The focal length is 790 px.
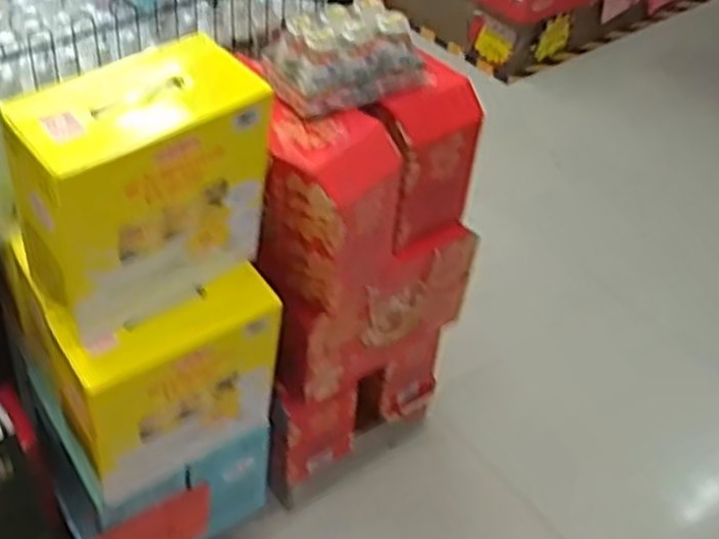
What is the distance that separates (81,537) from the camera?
4.251ft

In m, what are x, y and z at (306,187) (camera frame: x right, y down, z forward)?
(-0.068, -0.103, 0.992)

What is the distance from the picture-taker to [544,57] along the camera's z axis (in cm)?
269.4

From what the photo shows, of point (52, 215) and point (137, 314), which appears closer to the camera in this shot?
point (52, 215)

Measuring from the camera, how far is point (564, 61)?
2.755 meters

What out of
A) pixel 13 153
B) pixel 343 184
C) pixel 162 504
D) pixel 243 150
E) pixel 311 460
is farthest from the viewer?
pixel 311 460

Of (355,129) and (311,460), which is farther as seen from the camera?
(311,460)

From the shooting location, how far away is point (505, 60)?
2.619 metres

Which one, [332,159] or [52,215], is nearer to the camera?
[52,215]

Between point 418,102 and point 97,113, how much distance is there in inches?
18.88

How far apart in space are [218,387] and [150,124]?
0.432m

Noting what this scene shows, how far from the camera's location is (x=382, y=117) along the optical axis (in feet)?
3.591

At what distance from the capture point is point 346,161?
102.8 centimetres

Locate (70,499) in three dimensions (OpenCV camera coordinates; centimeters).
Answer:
(-48.3, 38.7, 129.3)

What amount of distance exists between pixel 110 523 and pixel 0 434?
22.6 cm

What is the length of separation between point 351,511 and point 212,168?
0.934 m

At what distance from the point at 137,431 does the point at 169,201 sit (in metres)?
0.318

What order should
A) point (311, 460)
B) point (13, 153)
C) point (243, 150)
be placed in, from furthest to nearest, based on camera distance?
point (311, 460)
point (243, 150)
point (13, 153)

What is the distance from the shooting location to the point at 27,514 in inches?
42.32

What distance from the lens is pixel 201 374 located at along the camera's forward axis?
3.383 feet

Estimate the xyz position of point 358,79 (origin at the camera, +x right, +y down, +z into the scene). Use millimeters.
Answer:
(-3, -252, 1044)

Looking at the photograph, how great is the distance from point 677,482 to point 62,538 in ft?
4.286

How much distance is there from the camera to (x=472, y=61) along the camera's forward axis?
2.669 m
